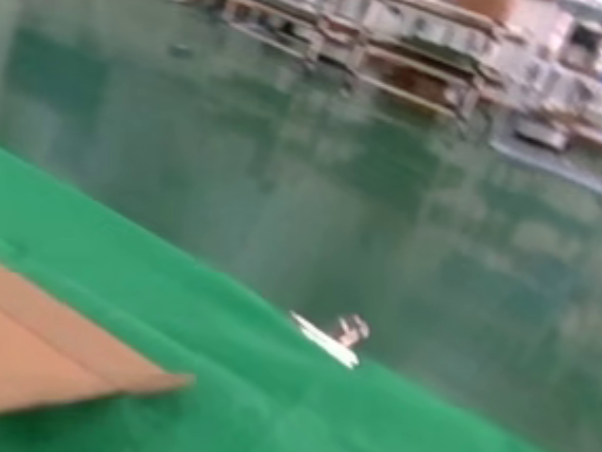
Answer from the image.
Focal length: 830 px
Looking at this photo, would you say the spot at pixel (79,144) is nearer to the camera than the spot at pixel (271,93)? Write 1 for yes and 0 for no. 1
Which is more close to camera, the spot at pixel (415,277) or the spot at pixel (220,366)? The spot at pixel (220,366), by the look of it.
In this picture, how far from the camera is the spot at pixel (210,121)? The spot at pixel (210,121) sits about 12.1 ft away.
